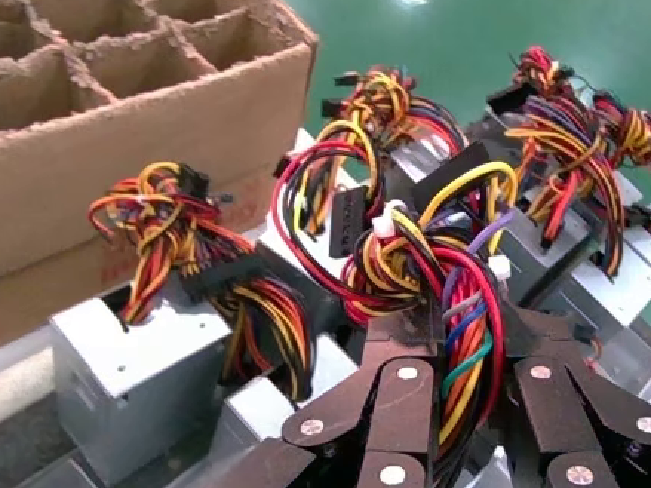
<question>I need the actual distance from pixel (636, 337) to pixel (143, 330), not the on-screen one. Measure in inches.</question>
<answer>19.7 inches.</answer>
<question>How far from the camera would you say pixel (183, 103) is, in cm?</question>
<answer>54.7 centimetres.</answer>
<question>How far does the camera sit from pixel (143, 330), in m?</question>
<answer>0.395 metres.</answer>
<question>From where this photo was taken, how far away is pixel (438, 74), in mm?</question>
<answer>2277 millimetres.</answer>
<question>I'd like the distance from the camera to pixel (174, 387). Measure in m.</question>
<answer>0.416 metres.</answer>
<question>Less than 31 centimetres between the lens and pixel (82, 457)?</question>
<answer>Nope.</answer>
